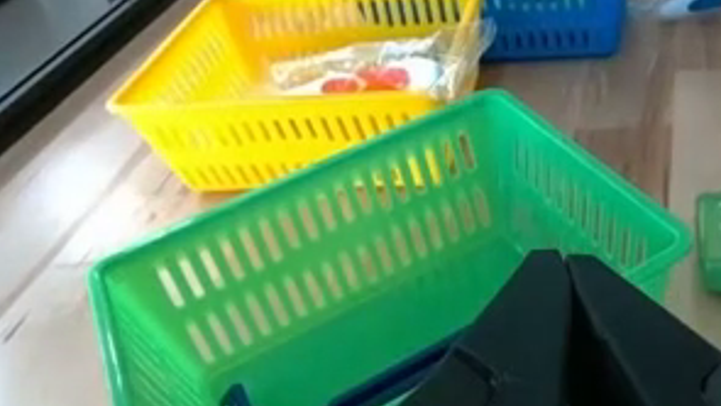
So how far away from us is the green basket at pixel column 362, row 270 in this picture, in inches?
11.8 in

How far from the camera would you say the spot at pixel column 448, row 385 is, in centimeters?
6.9 cm

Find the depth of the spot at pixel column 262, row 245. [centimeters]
28.4 cm

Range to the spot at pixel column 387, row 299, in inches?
11.9 in

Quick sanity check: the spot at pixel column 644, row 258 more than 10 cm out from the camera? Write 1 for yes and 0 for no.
1

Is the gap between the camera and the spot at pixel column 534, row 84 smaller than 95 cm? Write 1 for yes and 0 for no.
1

